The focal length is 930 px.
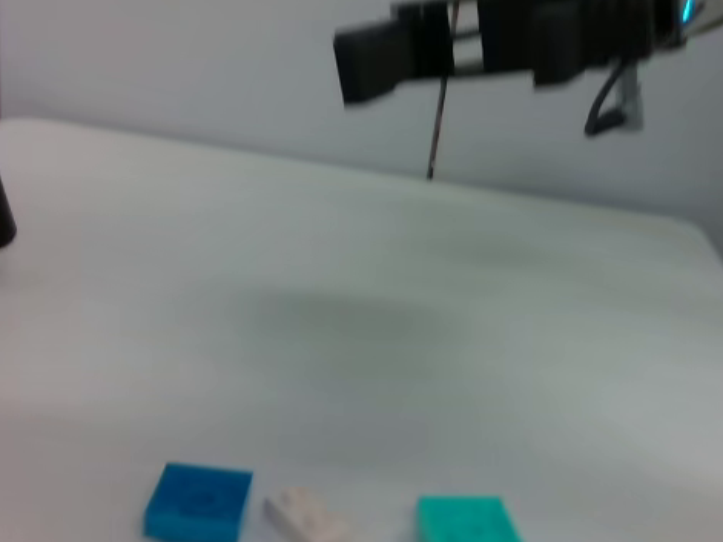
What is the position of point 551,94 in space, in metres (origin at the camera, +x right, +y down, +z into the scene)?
(0.154, -0.143, 0.761)

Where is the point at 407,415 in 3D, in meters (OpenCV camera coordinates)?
(0.020, 0.064, 0.411)

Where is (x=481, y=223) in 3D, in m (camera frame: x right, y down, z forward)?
(0.088, -0.035, 0.686)

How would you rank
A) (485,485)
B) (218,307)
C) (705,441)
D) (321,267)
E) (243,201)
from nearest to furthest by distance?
(485,485), (705,441), (218,307), (321,267), (243,201)

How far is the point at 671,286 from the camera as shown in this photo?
0.607 m

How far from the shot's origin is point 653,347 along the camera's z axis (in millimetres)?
511

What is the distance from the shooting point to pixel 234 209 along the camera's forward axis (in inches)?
25.57

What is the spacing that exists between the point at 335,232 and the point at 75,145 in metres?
0.256

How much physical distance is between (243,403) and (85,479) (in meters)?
0.083

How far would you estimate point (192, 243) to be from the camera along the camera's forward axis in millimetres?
576

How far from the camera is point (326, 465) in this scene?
366 millimetres

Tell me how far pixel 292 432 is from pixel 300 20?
1.549ft

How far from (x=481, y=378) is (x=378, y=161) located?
14.90 inches

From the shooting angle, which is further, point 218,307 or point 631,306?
point 631,306

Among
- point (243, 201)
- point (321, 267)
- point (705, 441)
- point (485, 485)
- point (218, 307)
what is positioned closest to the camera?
point (485, 485)

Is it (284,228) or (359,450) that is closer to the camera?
(359,450)

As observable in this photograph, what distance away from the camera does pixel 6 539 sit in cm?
30.5

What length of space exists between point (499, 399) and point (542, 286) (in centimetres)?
16.0

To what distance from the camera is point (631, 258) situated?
0.651 meters

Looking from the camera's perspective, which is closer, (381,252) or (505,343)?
(505,343)

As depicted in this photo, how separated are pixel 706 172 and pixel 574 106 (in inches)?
4.70

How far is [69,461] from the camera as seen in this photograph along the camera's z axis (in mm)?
350

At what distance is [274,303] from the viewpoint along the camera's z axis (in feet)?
1.666
